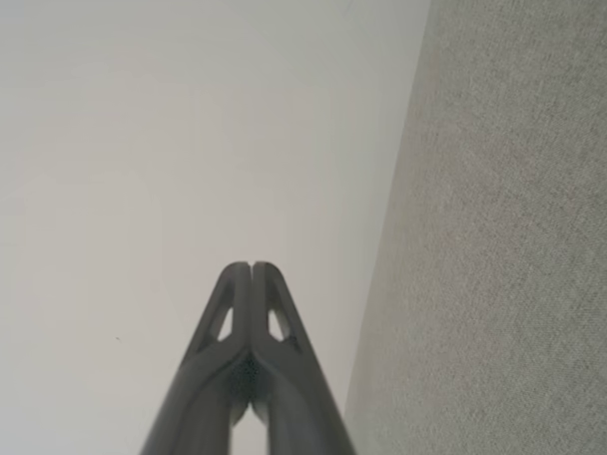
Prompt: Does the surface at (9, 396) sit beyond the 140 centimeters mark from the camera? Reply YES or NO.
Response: NO

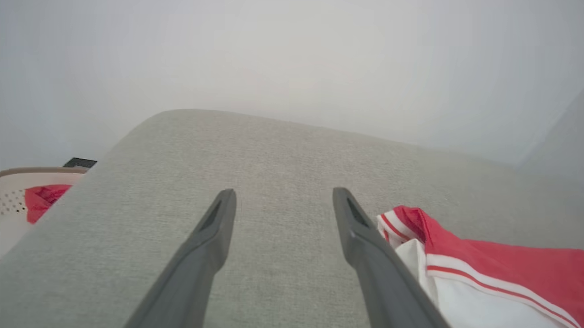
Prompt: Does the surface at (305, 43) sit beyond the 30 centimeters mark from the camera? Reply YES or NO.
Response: YES

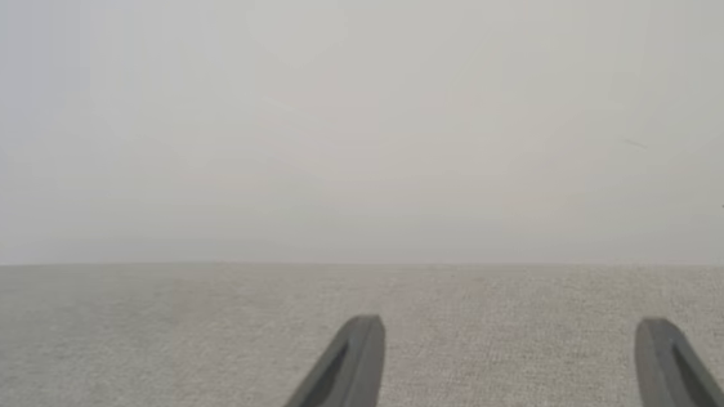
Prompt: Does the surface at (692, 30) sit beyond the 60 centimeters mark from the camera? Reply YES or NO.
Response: NO

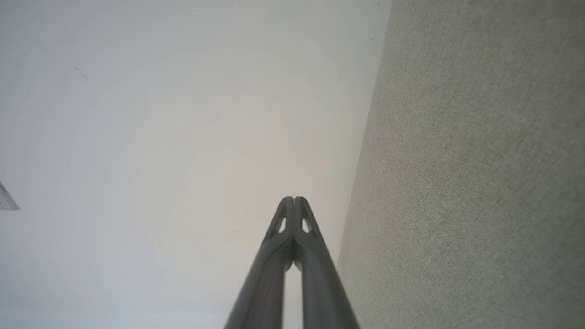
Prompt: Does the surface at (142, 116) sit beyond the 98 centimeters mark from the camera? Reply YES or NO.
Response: NO

